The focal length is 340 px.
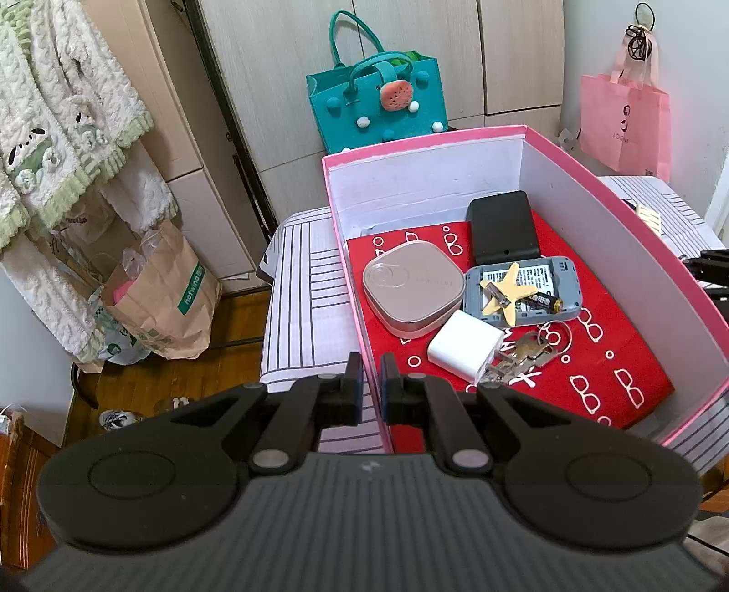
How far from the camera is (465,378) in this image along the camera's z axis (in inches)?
8.70

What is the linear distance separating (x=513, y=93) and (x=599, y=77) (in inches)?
11.84

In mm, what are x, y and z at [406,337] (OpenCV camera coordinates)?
(28, 43, 257)

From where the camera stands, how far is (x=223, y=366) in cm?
102.9

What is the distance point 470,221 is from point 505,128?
10.0 centimetres

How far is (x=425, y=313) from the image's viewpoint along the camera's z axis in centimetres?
24.7

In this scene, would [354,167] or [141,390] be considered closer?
[354,167]

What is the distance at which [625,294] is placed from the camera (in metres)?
0.209

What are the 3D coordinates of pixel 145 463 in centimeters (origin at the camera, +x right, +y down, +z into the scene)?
(-4.5, 3.7, 5.0)

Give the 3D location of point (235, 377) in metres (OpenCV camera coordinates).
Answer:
(-0.429, 0.306, 0.999)

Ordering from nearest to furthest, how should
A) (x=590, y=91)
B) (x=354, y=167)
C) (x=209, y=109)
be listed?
(x=354, y=167), (x=590, y=91), (x=209, y=109)

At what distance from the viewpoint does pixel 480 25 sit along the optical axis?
2.364 ft

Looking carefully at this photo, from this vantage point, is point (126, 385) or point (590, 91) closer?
point (590, 91)

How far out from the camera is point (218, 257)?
114.4 centimetres

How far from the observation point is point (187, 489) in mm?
47

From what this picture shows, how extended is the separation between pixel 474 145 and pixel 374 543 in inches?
12.68

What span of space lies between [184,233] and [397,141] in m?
1.022

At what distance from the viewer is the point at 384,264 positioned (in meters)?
0.279

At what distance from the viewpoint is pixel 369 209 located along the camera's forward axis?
0.327 metres

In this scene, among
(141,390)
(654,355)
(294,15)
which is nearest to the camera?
(654,355)

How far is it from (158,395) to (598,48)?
1.862 meters

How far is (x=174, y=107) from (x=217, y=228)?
1.453 feet

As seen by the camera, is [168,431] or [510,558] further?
[168,431]
